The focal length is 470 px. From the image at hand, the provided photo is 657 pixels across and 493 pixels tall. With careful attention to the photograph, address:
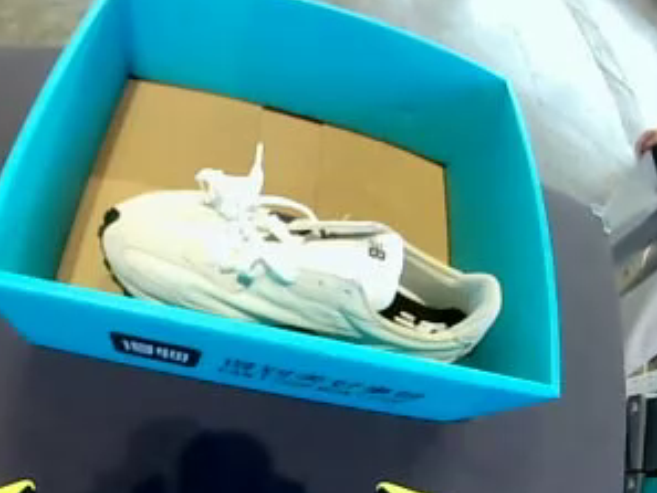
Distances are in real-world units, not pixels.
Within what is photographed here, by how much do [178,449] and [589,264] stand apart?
55.5cm

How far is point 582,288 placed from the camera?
541 mm

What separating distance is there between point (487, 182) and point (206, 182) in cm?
27.0

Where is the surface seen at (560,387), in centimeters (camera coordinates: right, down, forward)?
(27.0, 14.1, 46.3)

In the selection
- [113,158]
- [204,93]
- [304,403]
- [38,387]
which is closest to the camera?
[38,387]

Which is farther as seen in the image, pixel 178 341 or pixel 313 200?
pixel 313 200

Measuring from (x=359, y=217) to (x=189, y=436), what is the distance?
253 millimetres

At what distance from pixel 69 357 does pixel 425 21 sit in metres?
2.388

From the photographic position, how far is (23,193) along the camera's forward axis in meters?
0.235

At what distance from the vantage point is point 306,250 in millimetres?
296

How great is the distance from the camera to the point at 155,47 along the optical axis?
39.8 centimetres

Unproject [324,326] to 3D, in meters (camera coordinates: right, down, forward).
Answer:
(-0.002, 0.051, 0.301)

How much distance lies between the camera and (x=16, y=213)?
9.07 inches

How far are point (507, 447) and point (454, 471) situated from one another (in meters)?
0.071

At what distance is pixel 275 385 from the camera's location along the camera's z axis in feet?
1.050

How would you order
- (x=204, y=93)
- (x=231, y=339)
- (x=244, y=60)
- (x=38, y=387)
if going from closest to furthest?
1. (x=231, y=339)
2. (x=38, y=387)
3. (x=244, y=60)
4. (x=204, y=93)

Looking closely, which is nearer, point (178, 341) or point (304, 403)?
point (178, 341)

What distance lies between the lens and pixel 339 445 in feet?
1.157

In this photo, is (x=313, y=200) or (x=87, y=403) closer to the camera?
(x=87, y=403)

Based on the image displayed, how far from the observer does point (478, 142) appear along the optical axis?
1.490ft

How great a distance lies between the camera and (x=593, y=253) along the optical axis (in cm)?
58.3

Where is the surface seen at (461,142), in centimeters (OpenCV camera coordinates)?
(14.6, -11.3, 48.3)

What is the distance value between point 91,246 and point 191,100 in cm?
18.6
